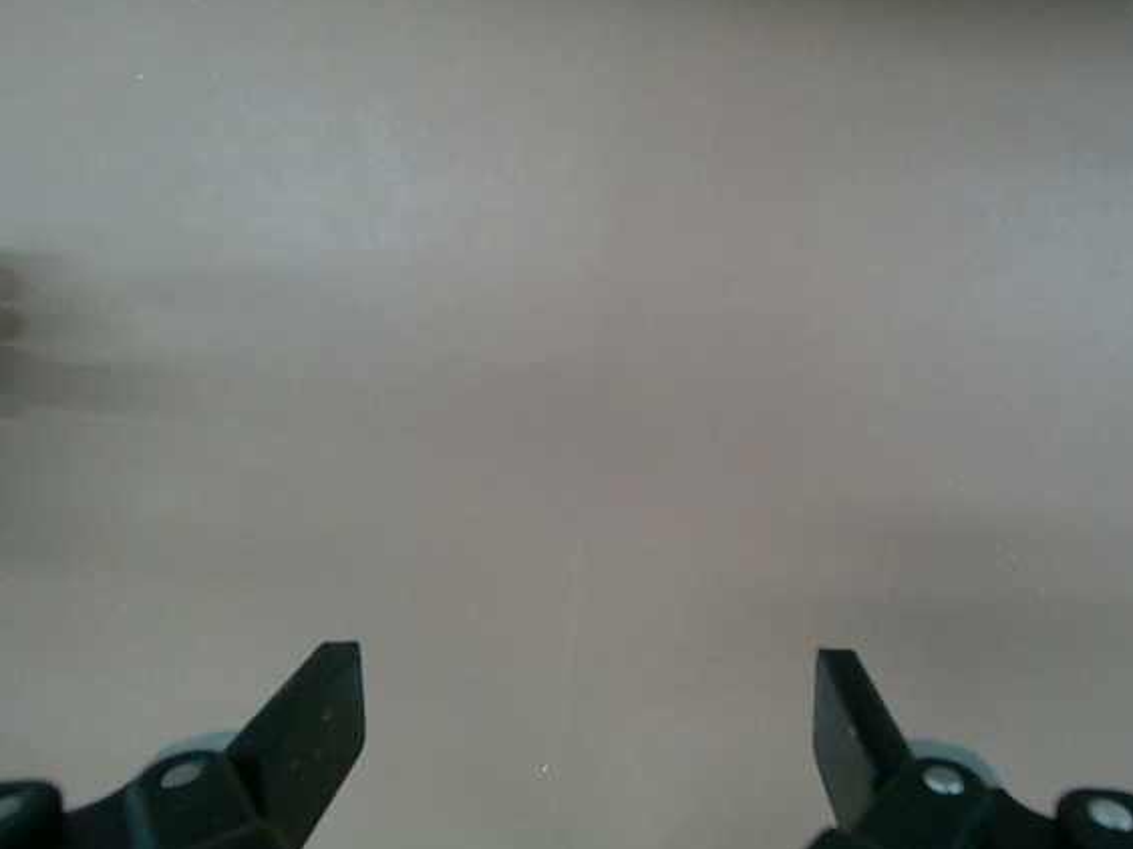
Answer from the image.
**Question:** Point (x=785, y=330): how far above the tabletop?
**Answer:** 0.0 cm.

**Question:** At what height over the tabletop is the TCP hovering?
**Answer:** 46.4 cm.

